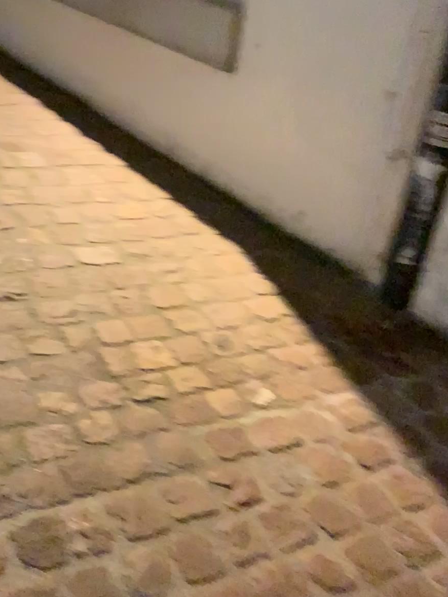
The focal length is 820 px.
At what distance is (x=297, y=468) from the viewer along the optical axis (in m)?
1.74

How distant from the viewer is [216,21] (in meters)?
2.45

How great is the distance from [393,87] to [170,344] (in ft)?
2.91

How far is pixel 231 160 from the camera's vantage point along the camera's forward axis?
2590mm

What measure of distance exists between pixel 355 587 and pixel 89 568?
491 mm

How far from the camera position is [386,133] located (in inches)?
86.5

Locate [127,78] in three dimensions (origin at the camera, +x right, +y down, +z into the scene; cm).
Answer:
(-33, -74, 280)

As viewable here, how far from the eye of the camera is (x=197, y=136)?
2.66 m

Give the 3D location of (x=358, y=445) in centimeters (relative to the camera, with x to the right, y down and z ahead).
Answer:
(31, 33, 184)

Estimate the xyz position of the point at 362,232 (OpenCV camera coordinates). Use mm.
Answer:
(396, -186, 2347)

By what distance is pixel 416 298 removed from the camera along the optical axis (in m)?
2.29

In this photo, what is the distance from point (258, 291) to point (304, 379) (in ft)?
1.23

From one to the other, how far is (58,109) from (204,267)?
40.4 inches

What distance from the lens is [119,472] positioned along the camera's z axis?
162 cm

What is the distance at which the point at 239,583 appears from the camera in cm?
145

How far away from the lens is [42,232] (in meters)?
2.31

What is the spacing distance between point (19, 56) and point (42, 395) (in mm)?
1838
